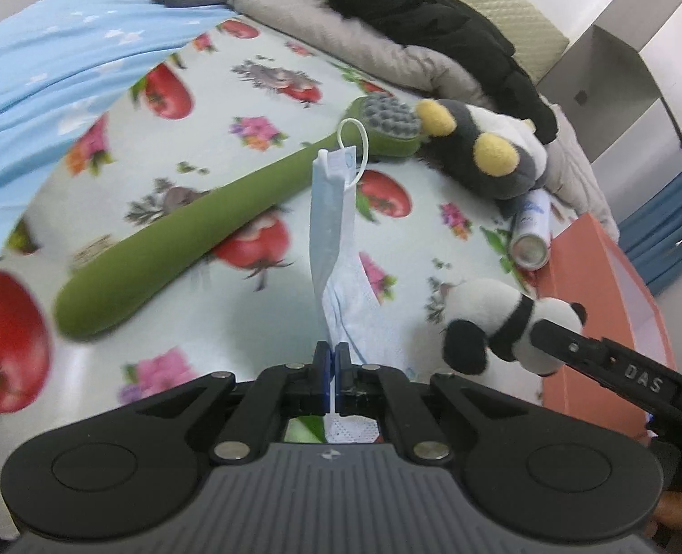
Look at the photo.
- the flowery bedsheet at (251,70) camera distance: 36 centimeters.
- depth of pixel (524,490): 4 centimeters.
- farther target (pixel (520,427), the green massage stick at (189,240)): The green massage stick at (189,240).
